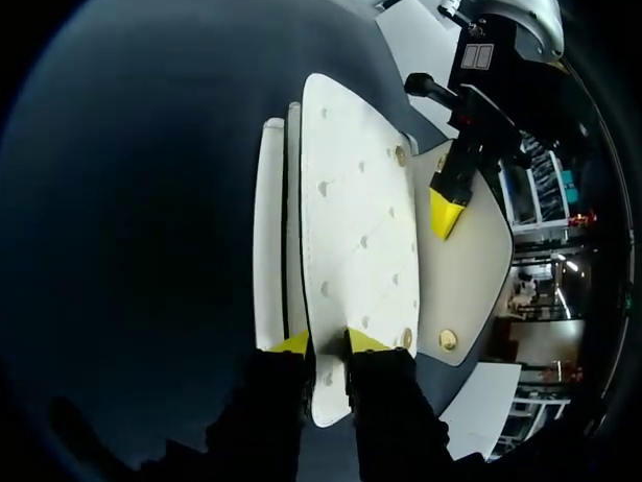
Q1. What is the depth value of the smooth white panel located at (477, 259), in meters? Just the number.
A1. 0.128

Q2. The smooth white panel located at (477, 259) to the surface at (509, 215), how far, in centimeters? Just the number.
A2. 241.9

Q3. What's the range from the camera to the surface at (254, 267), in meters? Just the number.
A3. 0.138

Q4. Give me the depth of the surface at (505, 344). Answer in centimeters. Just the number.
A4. 247.2

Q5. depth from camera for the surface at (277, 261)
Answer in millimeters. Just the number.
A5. 139

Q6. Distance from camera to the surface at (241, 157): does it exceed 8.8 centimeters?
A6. Yes

